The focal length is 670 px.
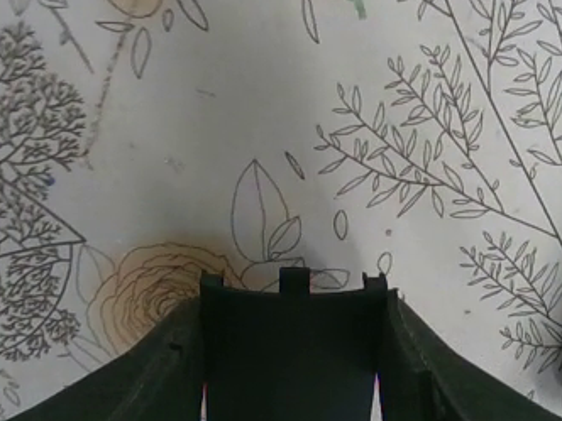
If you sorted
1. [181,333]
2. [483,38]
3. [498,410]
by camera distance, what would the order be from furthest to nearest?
[483,38], [181,333], [498,410]

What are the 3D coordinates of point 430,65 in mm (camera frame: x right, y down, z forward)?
(34, -33, 151)

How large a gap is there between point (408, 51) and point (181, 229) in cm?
6.7

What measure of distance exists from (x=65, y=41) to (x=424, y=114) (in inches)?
3.21

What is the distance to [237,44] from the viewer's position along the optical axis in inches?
5.81

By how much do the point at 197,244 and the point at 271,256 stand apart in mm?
18

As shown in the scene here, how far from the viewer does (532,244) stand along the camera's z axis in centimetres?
16.6

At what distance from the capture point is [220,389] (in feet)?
0.49

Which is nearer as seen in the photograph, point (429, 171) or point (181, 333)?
point (181, 333)

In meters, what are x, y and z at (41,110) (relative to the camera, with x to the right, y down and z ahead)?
(-0.054, -0.022, 0.151)

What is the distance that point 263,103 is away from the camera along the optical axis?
152 mm

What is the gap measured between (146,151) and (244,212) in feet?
0.09

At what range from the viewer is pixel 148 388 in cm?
9.2

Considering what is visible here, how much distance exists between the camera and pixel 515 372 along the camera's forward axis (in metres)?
0.18

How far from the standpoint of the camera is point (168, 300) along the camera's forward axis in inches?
6.58

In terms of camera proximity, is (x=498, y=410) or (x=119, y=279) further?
(x=119, y=279)

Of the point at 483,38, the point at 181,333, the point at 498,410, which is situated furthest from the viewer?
the point at 483,38

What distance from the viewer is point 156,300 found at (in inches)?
6.58

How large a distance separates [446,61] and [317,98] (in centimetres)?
3.0

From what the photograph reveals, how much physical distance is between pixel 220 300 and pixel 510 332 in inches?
3.20

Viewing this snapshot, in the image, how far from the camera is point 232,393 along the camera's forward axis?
0.489ft

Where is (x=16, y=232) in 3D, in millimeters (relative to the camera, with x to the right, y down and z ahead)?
(-63, 5, 160)
